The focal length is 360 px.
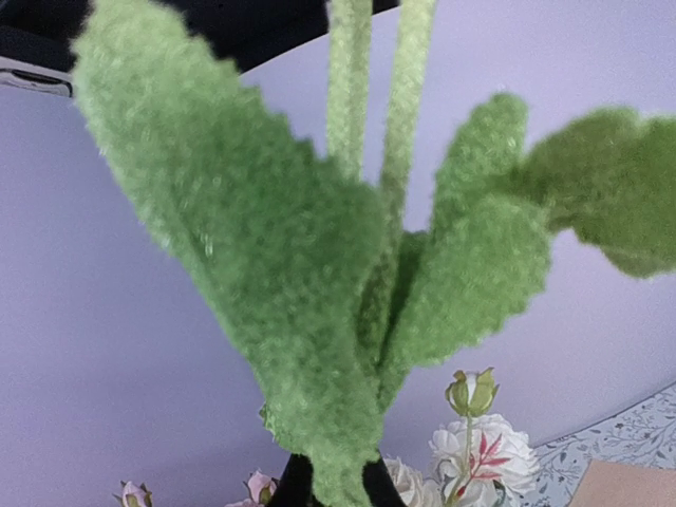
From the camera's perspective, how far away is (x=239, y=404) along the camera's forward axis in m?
0.55

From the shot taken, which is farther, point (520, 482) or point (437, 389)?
point (437, 389)

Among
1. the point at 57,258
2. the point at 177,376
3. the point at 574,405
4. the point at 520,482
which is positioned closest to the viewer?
the point at 520,482

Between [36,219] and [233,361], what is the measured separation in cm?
38.7

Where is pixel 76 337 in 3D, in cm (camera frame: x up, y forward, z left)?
(-10.1, 32.8, 29.3)

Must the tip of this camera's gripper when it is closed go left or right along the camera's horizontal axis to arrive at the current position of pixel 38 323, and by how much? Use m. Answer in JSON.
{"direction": "left", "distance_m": 0.320}

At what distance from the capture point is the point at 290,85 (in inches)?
23.45

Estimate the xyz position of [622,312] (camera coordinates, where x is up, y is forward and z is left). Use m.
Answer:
(-0.129, 0.565, -0.585)

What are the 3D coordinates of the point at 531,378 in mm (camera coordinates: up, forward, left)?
(-261, 618, -395)

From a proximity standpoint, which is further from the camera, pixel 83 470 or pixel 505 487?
pixel 83 470

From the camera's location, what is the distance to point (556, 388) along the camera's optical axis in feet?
2.01

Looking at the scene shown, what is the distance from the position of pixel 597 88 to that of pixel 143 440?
915 mm

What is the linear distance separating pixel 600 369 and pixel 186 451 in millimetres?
781

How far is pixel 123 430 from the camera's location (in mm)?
331

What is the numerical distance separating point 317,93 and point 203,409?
1.797ft

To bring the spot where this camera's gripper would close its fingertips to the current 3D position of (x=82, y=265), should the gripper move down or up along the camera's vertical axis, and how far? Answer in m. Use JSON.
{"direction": "up", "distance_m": 0.031}

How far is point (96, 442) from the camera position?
0.30m

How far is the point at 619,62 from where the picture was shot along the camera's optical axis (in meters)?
0.49

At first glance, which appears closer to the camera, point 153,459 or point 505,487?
point 505,487

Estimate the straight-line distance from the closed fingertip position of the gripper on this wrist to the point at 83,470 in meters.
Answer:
0.37

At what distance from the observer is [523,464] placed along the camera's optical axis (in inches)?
6.33

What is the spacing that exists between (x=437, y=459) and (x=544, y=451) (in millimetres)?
651

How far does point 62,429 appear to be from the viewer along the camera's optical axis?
0.893 feet

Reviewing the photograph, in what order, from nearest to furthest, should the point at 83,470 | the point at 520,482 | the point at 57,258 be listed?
the point at 520,482 → the point at 83,470 → the point at 57,258

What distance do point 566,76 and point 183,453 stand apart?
869 millimetres

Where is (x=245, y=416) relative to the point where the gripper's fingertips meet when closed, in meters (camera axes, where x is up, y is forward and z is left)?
(-0.232, 0.457, 0.151)

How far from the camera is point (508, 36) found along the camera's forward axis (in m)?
0.52
